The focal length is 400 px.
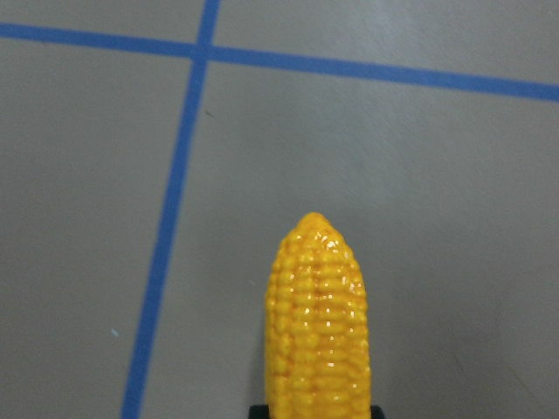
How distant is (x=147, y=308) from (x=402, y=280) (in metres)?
0.13

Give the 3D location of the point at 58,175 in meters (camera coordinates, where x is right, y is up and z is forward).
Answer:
(-0.126, 0.018, 0.229)

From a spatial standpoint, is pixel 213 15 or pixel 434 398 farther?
pixel 213 15

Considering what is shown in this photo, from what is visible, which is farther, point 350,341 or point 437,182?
point 437,182

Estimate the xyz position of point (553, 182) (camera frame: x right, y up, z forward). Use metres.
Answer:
(0.144, 0.014, 0.212)

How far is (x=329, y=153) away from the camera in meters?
0.22

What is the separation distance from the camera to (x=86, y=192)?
22.6 centimetres

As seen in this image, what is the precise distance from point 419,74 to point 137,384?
0.737 feet

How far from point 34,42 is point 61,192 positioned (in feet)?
0.33

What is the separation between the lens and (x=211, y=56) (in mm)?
238

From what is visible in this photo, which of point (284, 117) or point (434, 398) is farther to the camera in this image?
point (284, 117)

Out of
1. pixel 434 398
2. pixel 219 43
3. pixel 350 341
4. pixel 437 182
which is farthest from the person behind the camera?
pixel 219 43

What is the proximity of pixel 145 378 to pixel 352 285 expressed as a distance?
126 millimetres

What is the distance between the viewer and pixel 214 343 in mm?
204

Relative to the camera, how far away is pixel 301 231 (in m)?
0.15

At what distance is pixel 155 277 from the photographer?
0.21 metres

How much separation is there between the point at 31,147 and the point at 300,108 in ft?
0.52

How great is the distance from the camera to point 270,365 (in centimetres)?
13.5

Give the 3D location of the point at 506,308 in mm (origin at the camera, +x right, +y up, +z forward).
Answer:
(113, -50, 200)

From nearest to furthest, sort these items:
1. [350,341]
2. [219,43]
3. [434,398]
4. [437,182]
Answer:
[350,341], [434,398], [437,182], [219,43]

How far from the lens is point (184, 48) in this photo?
0.24 m

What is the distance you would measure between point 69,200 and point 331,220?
146mm

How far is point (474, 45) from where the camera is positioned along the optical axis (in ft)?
0.76
